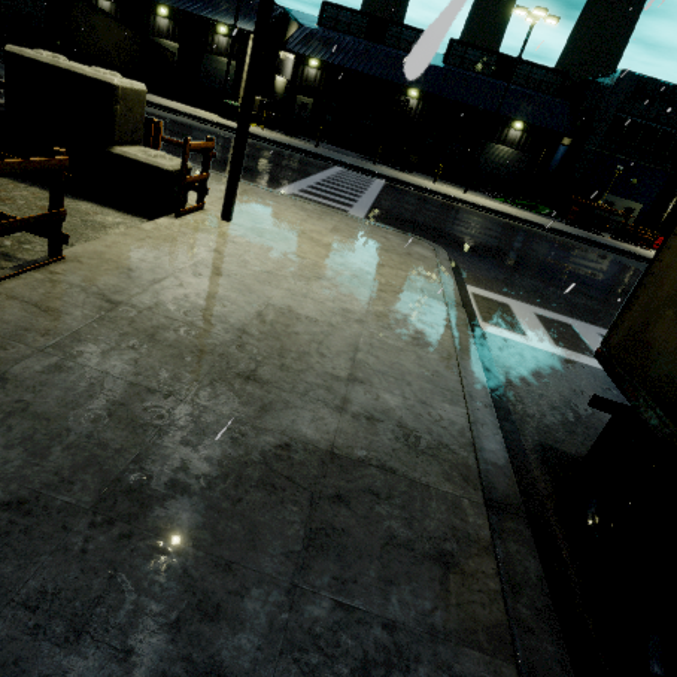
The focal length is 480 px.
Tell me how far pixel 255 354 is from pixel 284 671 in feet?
9.87

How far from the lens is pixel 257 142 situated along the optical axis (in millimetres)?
26336

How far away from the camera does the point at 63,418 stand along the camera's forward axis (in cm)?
317

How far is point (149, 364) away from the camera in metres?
4.05

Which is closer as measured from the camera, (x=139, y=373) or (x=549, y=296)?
(x=139, y=373)

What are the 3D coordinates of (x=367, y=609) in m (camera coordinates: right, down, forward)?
(0.16, 1.49, 2.59)

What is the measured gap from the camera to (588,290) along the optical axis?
583 inches

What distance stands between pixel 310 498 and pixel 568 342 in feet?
25.1

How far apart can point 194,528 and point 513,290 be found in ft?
35.4

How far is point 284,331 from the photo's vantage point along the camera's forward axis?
542 cm

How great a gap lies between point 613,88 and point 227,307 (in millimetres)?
39507

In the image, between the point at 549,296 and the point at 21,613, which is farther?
the point at 549,296

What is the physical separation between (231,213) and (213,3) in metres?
34.0

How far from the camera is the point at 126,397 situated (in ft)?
11.7

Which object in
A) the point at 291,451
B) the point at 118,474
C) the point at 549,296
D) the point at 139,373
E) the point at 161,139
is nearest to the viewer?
the point at 118,474

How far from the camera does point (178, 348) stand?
4426 millimetres

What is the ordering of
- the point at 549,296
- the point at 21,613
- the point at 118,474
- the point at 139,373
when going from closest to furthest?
1. the point at 21,613
2. the point at 118,474
3. the point at 139,373
4. the point at 549,296

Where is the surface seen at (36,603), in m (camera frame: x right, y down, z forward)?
(-1.39, 1.22, 2.08)

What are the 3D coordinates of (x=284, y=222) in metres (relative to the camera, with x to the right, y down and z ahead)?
(-1.18, -2.44, 10.15)

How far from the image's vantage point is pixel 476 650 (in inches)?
101

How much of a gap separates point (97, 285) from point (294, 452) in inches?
122

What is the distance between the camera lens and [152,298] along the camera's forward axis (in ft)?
17.0

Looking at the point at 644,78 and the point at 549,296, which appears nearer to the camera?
the point at 549,296
